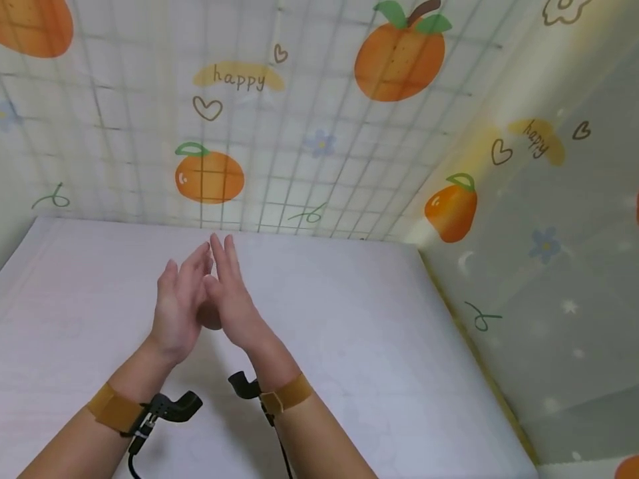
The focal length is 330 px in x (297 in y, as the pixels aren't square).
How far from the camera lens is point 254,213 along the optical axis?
84.5 cm

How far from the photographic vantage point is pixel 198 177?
0.725 metres

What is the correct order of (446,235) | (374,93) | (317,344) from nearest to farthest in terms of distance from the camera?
(374,93) < (317,344) < (446,235)

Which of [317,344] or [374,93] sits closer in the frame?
[374,93]

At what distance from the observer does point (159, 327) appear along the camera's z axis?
36.7 cm

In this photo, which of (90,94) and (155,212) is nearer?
(90,94)

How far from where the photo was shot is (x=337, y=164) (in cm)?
75.0

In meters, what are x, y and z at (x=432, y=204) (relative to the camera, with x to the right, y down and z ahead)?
(0.280, -0.099, 0.886)

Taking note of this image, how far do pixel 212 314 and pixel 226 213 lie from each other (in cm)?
44.8

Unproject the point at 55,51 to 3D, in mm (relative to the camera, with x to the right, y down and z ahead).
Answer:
(-434, -346, 488)

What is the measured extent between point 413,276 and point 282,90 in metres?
0.621

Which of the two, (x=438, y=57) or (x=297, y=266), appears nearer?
(x=438, y=57)

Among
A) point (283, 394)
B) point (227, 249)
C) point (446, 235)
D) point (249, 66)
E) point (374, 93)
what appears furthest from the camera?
point (446, 235)

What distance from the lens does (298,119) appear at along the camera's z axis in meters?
0.653

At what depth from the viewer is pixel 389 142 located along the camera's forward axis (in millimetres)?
727

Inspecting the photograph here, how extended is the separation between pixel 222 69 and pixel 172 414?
1.935 ft

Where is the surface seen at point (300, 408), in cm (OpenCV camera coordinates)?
(-2.5, 23.7, 41.6)

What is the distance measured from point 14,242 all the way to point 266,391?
2.302 feet

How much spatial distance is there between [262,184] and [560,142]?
55.3cm

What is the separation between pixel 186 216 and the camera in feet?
2.691

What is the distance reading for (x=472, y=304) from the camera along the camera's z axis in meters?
0.786

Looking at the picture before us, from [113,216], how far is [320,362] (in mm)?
640

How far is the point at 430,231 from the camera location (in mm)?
923
